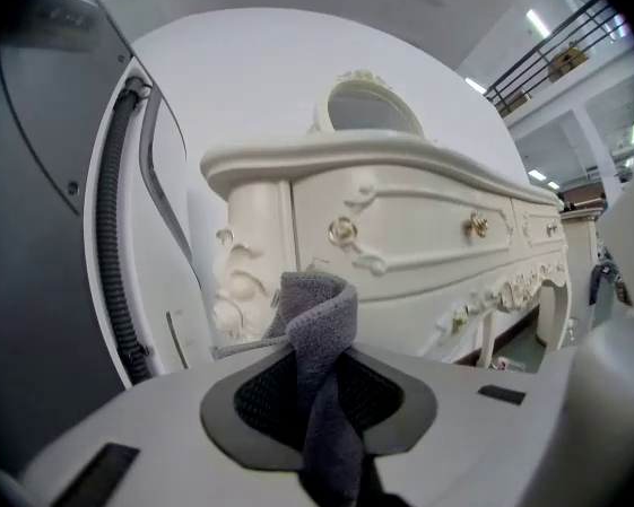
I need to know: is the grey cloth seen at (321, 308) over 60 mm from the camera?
Yes.
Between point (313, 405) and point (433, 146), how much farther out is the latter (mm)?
Roughly 59 mm farther from the camera.
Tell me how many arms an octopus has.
An octopus has eight arms.
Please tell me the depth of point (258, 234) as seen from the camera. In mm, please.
The camera is 147 mm from point (258, 234).
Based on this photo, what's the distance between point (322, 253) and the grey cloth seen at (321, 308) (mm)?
I get 66 mm.
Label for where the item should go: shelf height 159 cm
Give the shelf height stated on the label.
159 cm
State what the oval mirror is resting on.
The oval mirror is on top of the cream-coloured dressing table.
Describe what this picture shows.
A wide-angle gripper view shows a grey cloth held in front of an ornate cream dressing table with a mirror on top, inside a large indoor space.
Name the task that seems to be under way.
Wiping the furniture with a cloth
